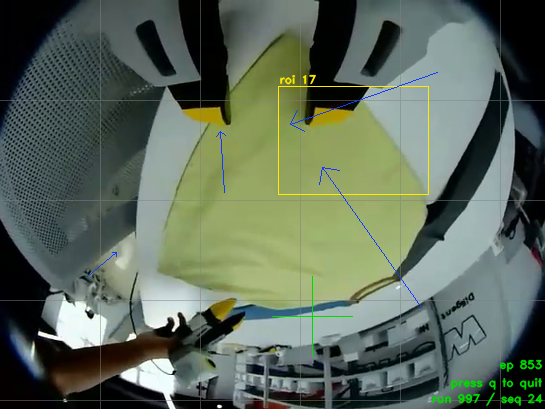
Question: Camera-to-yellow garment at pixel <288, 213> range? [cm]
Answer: Depth: 18.2 cm.

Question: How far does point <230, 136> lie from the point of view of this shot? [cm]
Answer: That's 13.3 cm.

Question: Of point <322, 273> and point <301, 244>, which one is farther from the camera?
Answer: Point <322, 273>, it's more distant.

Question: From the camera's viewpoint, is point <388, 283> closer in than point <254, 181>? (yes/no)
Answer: no

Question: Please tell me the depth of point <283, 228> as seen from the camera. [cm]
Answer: Approximately 19.7 cm.

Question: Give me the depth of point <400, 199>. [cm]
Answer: Approximately 16.6 cm.

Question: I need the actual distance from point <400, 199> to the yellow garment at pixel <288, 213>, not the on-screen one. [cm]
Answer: Approximately 13.1 cm.

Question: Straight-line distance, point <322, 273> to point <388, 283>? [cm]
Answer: approx 20.4 cm

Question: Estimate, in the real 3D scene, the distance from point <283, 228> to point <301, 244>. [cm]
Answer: It comes to 3.6 cm.

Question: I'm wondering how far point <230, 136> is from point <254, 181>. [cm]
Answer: They're about 4.6 cm apart.

